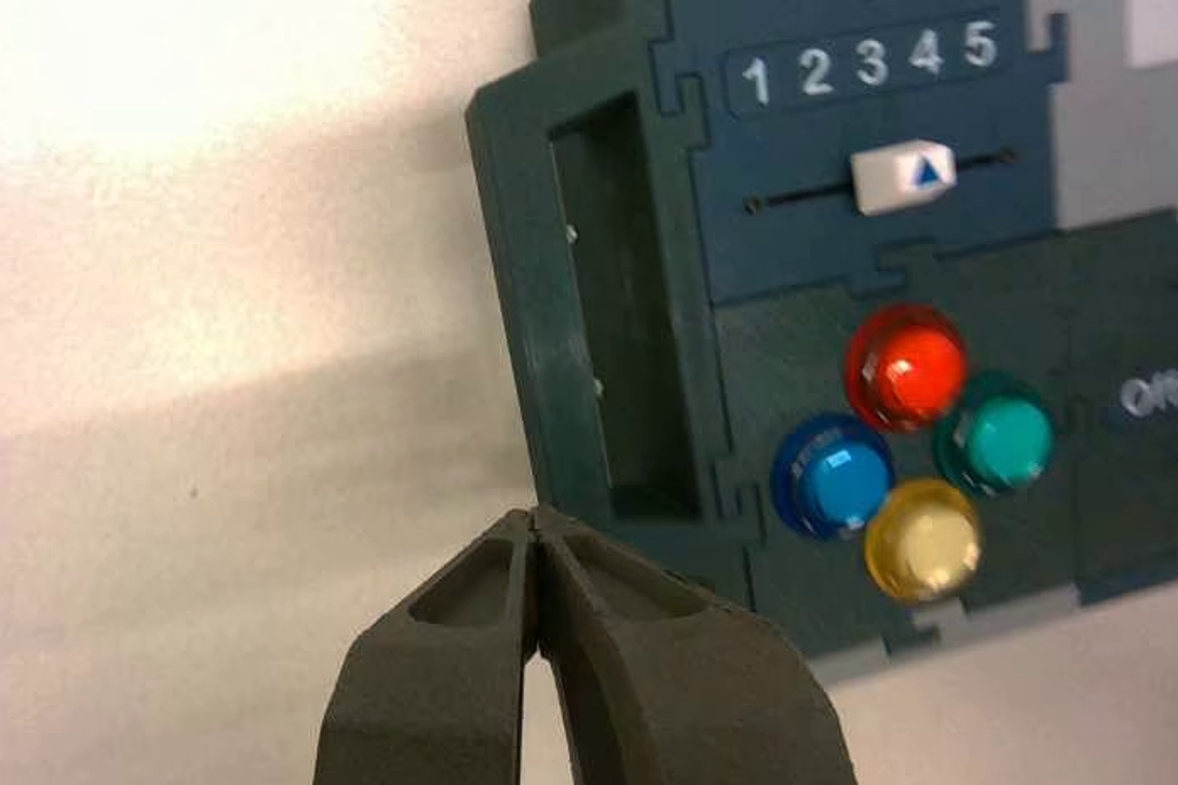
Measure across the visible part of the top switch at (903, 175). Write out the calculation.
Actual size ~ 1.4 cm
Edge pixels: (897, 145), (911, 206)
Size in pixels = sqrt((911 - 897)**2 + (206 - 145)**2) = 63 px
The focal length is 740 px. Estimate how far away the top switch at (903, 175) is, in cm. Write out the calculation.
Depth = focal length * actual size / size in pixels = 740 * 1.4 / 63 = 16.4 cm
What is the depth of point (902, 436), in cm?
19.2
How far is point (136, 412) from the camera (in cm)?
24.3
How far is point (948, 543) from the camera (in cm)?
19.0
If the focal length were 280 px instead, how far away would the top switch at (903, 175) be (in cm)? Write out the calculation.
Depth = focal length * actual size / size in pixels = 280 * 1.4 / 63 = 6.2 cm
